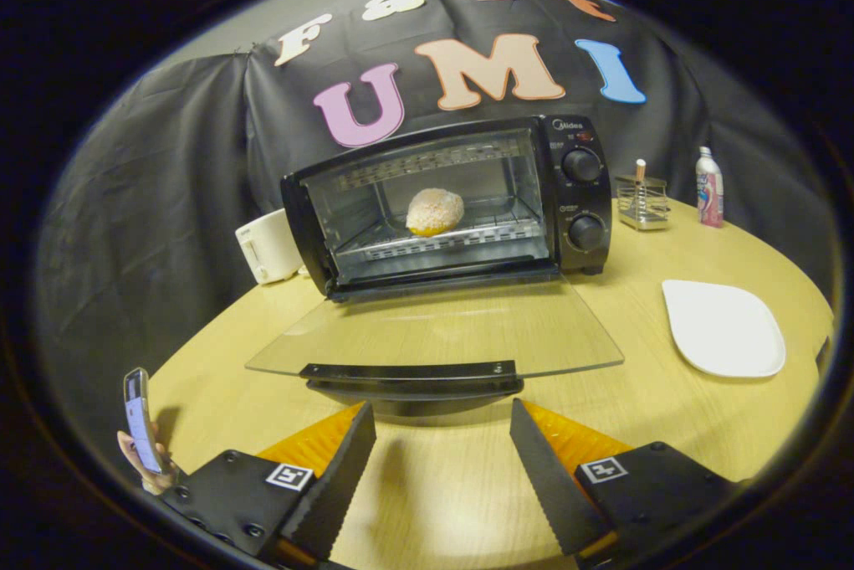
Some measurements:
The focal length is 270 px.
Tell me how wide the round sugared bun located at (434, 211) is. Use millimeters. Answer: 59
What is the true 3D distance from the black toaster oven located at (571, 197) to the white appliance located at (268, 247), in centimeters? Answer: 56.4
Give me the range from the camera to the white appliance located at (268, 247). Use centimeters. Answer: 49.2
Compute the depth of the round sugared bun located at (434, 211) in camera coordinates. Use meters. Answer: 0.264
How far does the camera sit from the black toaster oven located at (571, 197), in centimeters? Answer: 22.2
